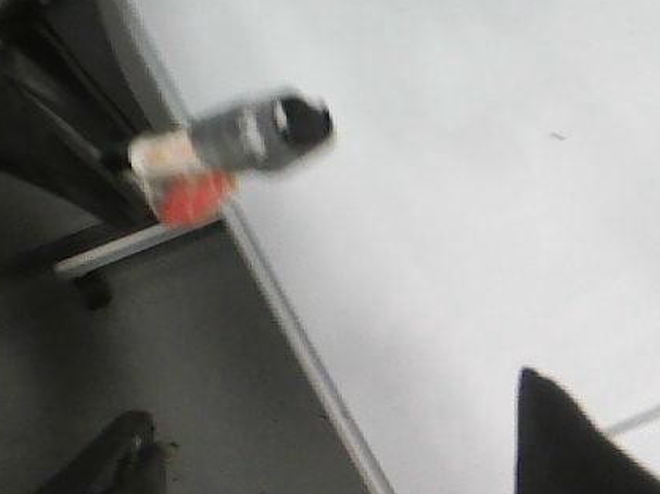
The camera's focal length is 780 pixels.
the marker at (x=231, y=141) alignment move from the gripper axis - 1.1 inches to the left / 1.1 inches up
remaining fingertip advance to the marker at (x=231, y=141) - 3.8 inches
